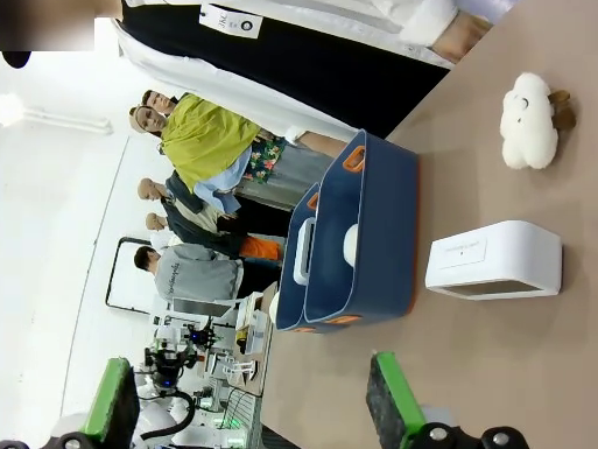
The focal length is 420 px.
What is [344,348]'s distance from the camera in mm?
730

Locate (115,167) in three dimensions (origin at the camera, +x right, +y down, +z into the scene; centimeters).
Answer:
(-241.1, -77.8, 522.5)

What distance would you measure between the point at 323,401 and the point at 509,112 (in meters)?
0.614

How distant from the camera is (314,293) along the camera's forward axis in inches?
27.70

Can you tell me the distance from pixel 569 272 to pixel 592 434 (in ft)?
0.443

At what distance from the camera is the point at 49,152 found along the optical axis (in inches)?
190.80

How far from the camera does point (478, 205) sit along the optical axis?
457mm

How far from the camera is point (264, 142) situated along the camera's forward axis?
2.260 metres

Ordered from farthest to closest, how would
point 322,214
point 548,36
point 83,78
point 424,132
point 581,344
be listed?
point 83,78 > point 322,214 > point 424,132 > point 548,36 > point 581,344

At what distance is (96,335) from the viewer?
4.508 metres

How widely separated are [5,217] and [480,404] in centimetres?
550.3

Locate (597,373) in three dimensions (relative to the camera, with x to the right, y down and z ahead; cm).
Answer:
(22.5, 10.8, 24.7)

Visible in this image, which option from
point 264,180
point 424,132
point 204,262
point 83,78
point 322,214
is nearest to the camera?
point 424,132

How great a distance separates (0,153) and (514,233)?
19.409 feet

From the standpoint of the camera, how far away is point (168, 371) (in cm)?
108.8

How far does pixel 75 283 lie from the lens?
14.927 ft

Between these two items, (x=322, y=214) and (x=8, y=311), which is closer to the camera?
(x=322, y=214)

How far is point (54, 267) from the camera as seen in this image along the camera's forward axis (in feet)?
14.716

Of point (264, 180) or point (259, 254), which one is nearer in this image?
point (264, 180)

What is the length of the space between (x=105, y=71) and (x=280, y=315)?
15.505 ft

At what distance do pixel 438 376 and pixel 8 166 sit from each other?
571.9 cm

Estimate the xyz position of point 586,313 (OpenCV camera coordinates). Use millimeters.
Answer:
(227, 66, 274)

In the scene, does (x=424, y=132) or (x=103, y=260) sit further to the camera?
(x=103, y=260)
